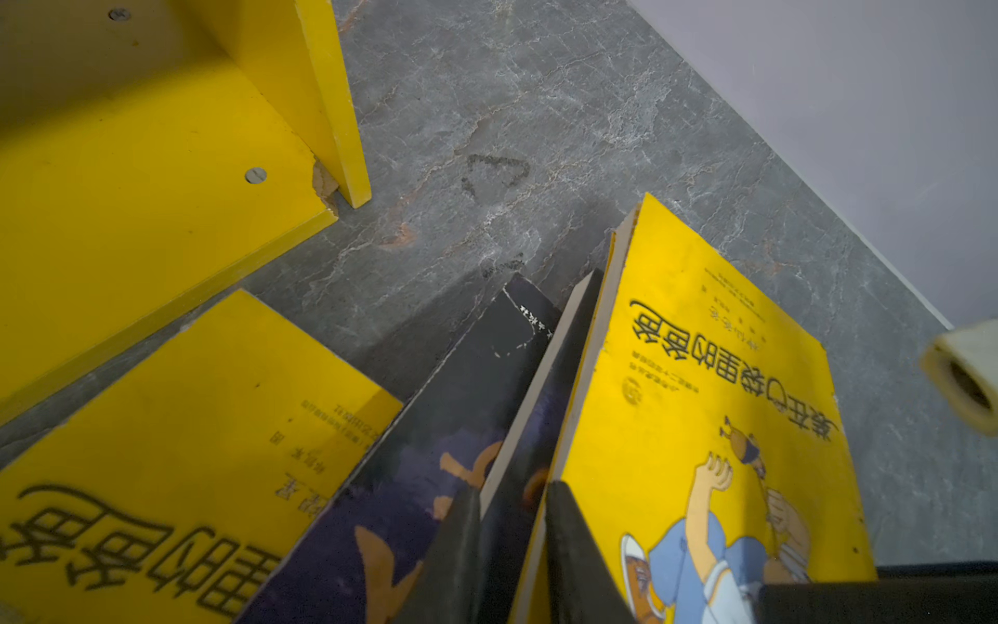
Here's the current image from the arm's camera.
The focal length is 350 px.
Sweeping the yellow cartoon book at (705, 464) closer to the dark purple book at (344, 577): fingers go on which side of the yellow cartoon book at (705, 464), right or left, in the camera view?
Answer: right
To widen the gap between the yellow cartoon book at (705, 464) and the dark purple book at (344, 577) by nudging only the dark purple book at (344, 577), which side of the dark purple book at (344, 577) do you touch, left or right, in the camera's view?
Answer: right
